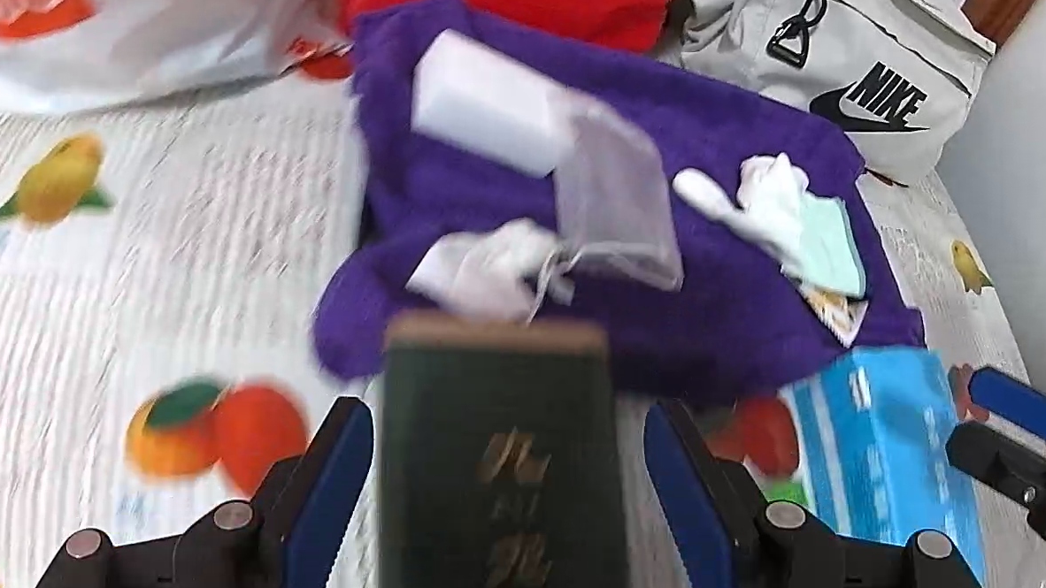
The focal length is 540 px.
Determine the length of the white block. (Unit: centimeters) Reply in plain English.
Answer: Around 8.5 cm, longest side.
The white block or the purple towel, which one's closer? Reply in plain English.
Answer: The white block.
